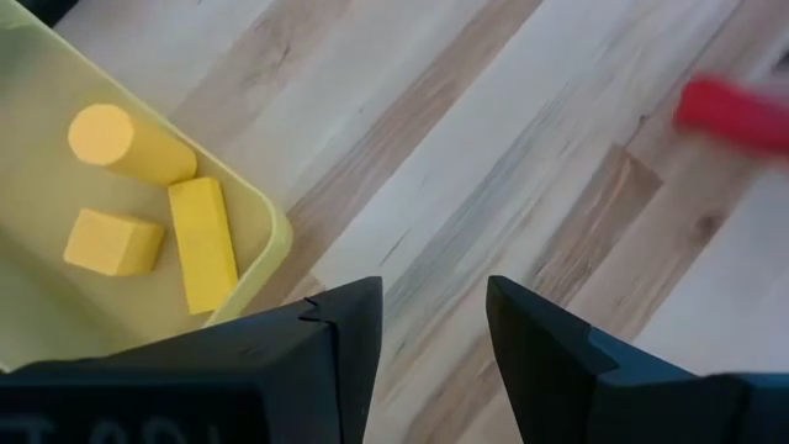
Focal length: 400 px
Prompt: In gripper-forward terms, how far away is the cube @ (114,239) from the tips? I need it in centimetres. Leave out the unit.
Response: 9.7

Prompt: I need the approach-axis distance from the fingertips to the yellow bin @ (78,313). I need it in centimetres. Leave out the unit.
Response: 10.3

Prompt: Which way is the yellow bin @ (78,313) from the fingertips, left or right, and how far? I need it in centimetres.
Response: left 19.8

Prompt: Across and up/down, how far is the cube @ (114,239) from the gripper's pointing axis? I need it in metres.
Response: left 0.161, down 0.022

